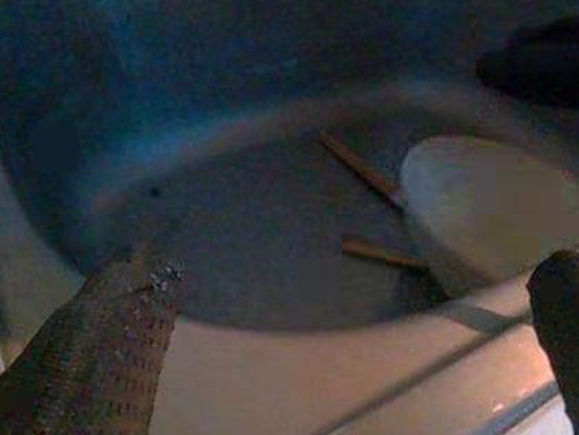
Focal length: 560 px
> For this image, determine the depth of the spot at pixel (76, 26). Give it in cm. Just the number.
37.4
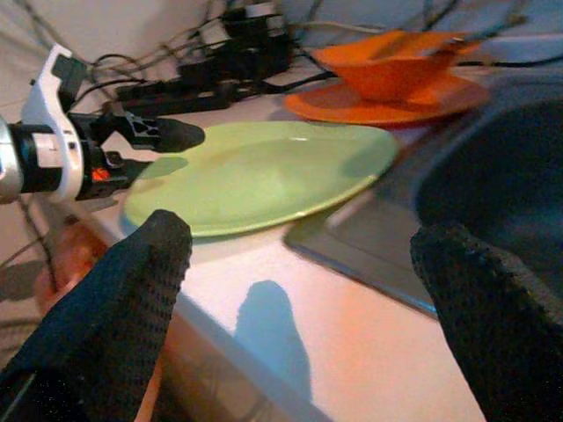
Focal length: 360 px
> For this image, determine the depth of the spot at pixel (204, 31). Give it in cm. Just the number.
67.9
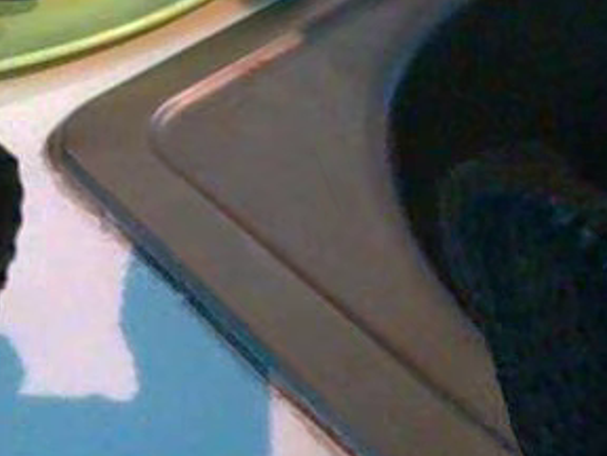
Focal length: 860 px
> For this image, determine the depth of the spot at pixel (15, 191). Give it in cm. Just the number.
10.0
